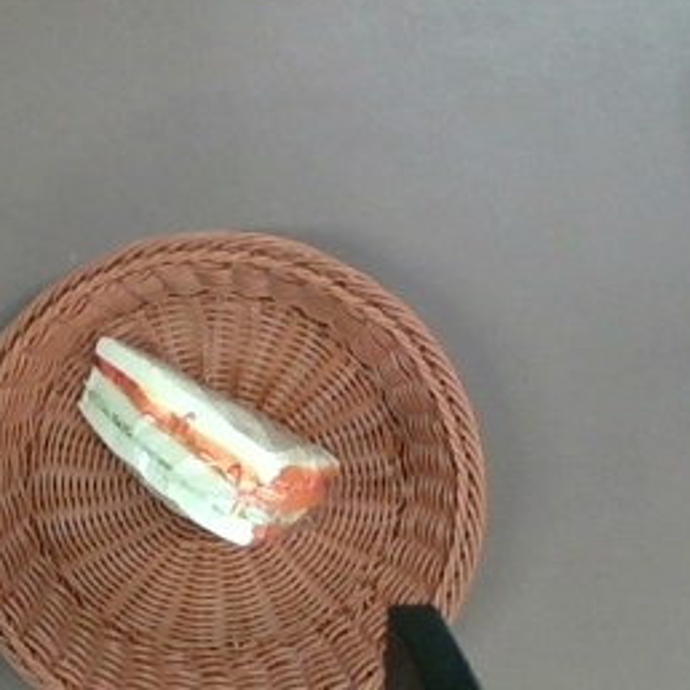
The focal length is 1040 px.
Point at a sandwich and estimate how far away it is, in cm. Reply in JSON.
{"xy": [204, 447], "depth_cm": 51.1}
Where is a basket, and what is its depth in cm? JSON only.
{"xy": [159, 651], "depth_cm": 61.2}
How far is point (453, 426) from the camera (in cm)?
56.2
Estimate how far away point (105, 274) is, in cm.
55.5
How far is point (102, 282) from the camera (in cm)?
55.7
